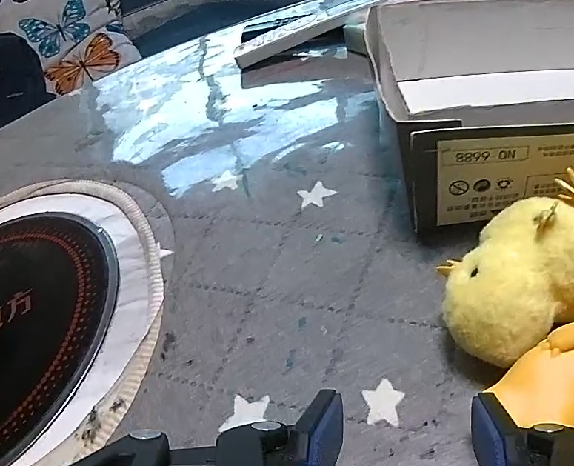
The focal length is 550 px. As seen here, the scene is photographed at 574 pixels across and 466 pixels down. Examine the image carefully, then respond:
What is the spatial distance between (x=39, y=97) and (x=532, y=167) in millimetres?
1351

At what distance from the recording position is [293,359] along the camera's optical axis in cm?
24.4

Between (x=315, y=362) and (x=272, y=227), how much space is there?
10.2cm

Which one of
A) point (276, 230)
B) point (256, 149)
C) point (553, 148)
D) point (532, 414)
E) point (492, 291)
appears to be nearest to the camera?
point (532, 414)

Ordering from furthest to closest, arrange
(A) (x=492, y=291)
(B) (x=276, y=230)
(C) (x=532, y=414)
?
(B) (x=276, y=230), (A) (x=492, y=291), (C) (x=532, y=414)

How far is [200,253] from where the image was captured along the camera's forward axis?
1.038 feet

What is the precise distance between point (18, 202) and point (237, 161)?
20.3 centimetres

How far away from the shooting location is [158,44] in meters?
1.60

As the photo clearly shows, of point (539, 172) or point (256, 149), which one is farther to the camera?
point (256, 149)

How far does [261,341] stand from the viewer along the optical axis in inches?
10.09

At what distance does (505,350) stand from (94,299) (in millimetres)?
231

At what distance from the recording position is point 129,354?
10.66 inches

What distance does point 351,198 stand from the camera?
0.32 metres

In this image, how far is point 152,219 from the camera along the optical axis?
355mm

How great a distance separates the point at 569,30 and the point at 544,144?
0.704 ft

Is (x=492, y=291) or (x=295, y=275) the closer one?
(x=492, y=291)

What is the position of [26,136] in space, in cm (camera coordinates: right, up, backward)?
(-27.9, 10.2, -52.8)

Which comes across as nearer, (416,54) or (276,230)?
(276,230)

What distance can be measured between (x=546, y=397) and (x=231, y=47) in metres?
0.51

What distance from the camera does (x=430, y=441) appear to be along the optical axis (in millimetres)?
197

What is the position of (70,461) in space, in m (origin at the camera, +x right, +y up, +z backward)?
(-0.107, -0.103, -0.229)

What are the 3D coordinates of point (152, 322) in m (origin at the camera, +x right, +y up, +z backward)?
(-0.072, -0.046, -0.283)

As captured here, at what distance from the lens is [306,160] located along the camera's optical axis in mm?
365
